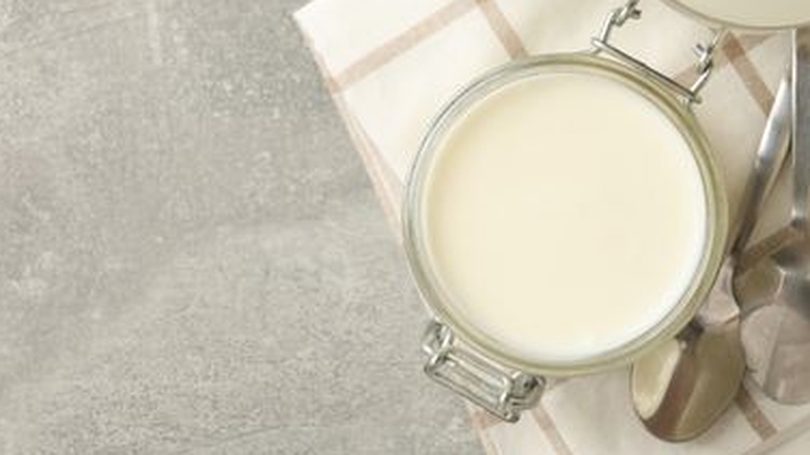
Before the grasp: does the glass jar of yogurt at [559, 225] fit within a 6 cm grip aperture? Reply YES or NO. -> NO
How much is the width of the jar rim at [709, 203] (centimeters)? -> 9.4
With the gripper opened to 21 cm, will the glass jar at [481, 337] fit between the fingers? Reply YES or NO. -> YES
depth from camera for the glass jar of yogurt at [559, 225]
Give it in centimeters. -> 61.6
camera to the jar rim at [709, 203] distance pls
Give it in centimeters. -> 61.0
